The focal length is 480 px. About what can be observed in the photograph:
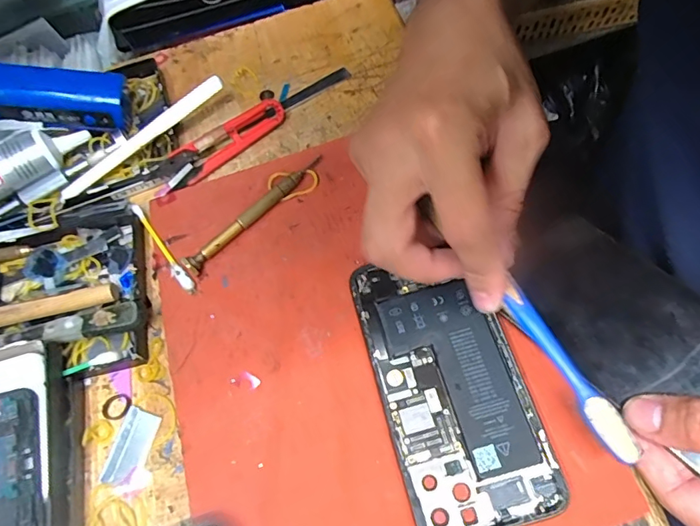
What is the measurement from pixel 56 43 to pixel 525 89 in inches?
20.66

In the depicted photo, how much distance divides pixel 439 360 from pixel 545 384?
0.054 metres

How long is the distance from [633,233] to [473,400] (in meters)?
0.158

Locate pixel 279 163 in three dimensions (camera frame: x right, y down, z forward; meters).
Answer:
(-0.047, -0.065, 0.316)

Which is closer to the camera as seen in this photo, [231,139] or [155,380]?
[155,380]

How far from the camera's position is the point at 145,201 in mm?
323

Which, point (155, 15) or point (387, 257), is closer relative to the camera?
point (387, 257)

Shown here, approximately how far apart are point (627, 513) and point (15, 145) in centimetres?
39.9

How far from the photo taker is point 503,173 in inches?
8.88

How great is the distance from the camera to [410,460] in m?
0.230

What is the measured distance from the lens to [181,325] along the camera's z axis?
27.8 centimetres

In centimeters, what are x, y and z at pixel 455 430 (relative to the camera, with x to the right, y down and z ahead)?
(5.1, 8.2, 23.6)

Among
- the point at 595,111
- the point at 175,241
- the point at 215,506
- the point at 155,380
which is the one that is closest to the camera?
the point at 215,506

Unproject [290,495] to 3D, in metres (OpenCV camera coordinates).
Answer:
(-0.029, 0.113, 0.234)

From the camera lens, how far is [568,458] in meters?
0.227

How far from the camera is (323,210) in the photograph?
0.988 ft

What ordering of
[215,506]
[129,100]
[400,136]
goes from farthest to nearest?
[129,100], [215,506], [400,136]

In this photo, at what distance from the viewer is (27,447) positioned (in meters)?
0.231

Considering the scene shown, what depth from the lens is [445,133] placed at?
19.7 cm

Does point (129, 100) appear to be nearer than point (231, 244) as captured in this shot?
No

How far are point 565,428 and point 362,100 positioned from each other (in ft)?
0.796

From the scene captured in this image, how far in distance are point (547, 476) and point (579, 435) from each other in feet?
0.089

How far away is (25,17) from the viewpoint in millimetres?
547
